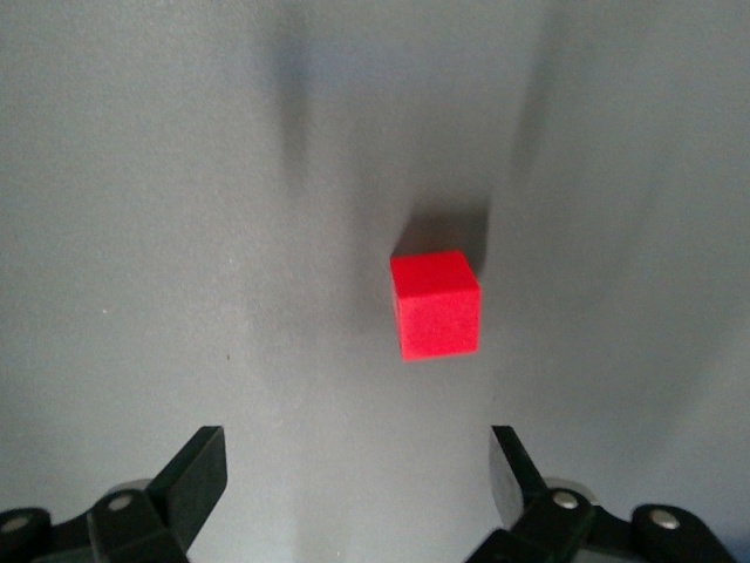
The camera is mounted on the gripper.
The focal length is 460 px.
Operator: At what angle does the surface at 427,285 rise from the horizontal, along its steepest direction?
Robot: 89°
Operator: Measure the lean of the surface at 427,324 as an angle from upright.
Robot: 87°
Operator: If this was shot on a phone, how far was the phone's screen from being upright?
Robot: 57°
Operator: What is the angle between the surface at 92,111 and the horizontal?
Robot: 0°
